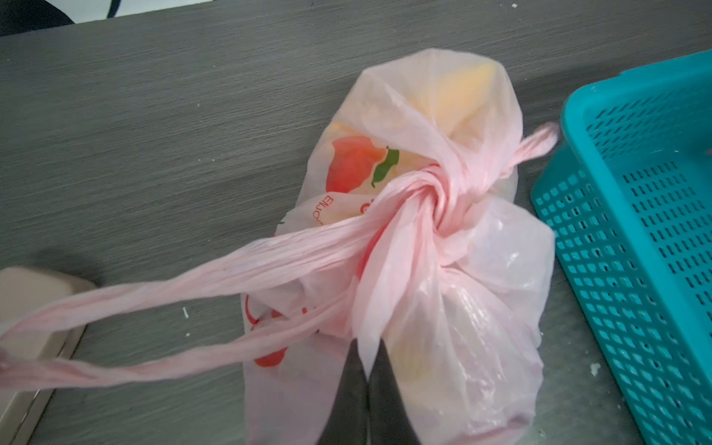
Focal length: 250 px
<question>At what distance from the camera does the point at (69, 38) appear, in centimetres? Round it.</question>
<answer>32 cm</answer>
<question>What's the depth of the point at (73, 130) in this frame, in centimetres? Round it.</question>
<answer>28 cm</answer>
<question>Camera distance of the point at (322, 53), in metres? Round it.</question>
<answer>0.32 m</answer>
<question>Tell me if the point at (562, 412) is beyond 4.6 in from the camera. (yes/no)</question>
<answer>Yes</answer>
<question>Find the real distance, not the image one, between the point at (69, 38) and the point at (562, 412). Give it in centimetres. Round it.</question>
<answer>66 cm</answer>
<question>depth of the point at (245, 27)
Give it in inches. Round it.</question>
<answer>13 in</answer>
